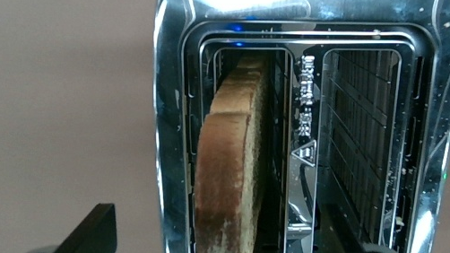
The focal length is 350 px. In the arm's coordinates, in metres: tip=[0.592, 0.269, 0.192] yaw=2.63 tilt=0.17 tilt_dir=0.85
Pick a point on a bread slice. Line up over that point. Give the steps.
Bread slice: at (231, 138)
Going straight down, the gripper lands at: (219, 210)
Gap right in the image ~ 0.008 m
Gap up in the image ~ 0.043 m
Image right, in the arm's axes = (cos(yaw), sin(yaw)) = (cos(2.63), sin(2.63)) = (-0.872, 0.490)
Image up, in the arm's axes = (-sin(yaw), cos(yaw)) = (-0.490, -0.872)
Move = gap right * image right + gap up * image up = 0.008 * (-0.872, 0.490) + 0.043 * (-0.490, -0.872) = (-0.028, -0.034) m
New position = tip + move = (0.592, 0.269) + (-0.028, -0.034) = (0.564, 0.235) m
Distance to move = sqrt((-0.028)**2 + (-0.034)**2) = 0.044 m
Already lined up (within 0.02 m)? 0.044 >= 0.02, so no
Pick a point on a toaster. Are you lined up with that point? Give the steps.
Toaster: at (352, 12)
Going straight down, the gripper lands at: (219, 210)
Gap right in the image ~ 0.061 m
Gap up in the image ~ 0.089 m
Image right, in the arm's axes = (cos(yaw), sin(yaw)) = (cos(2.63), sin(2.63)) = (-0.872, 0.490)
Image up, in the arm's axes = (-sin(yaw), cos(yaw)) = (-0.490, -0.872)
Move = gap right * image right + gap up * image up = 0.061 * (-0.872, 0.490) + 0.089 * (-0.490, -0.872) = (-0.097, -0.048) m
New position = tip + move = (0.592, 0.269) + (-0.097, -0.048) = (0.495, 0.221) m
Distance to move = sqrt((-0.097)**2 + (-0.048)**2) = 0.108 m
Lined up (within 0.02 m)? 0.108 >= 0.02, so no
